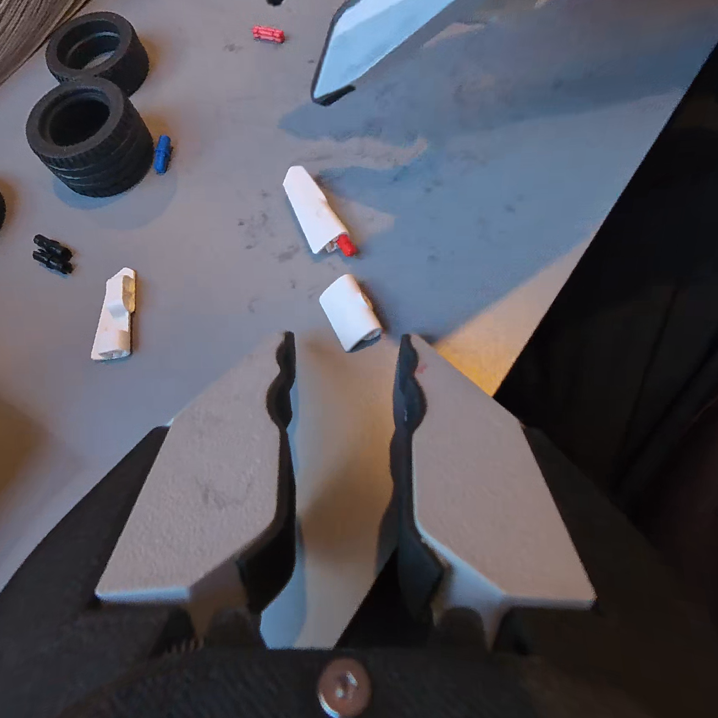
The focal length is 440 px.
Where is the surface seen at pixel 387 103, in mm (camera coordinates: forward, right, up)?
(195, 12, 109)

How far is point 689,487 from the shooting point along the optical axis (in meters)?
0.187

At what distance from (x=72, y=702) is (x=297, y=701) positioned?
27mm

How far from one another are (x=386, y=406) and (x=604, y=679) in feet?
0.332

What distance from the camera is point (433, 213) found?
17.4 cm

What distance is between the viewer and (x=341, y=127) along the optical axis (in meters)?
0.193

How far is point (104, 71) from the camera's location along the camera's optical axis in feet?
0.649

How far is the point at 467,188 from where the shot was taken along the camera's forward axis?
0.578 feet

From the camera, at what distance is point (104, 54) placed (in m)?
0.223

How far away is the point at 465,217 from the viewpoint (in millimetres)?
172

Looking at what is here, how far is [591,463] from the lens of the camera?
22.9 cm

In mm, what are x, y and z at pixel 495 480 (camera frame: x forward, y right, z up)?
(81, 25, -22)

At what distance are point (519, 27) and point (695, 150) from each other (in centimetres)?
14.4

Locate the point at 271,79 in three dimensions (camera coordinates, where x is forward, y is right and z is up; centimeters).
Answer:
(20.6, -4.0, 12.6)

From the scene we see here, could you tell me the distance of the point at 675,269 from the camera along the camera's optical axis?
0.250 meters
